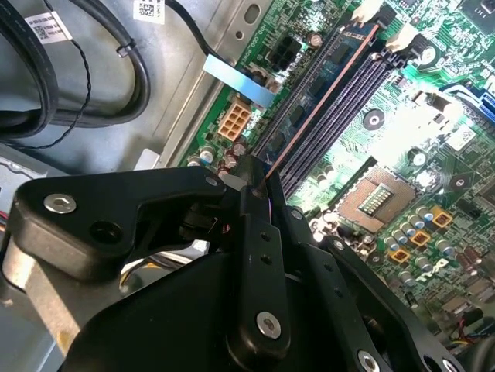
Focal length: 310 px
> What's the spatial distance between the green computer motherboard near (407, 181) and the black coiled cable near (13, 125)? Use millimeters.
224
